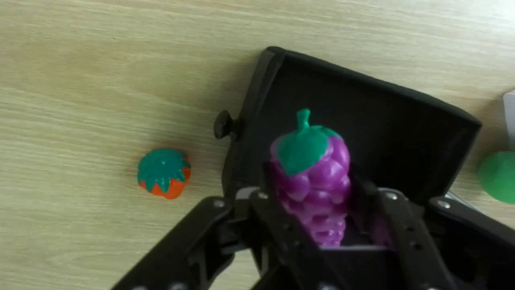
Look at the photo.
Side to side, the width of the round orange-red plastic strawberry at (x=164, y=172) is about 4cm.
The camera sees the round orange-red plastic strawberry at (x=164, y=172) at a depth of 24cm.
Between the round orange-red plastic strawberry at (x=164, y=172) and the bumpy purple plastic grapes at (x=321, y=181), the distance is 15cm.
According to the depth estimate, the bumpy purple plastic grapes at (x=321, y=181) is 13cm from the camera.
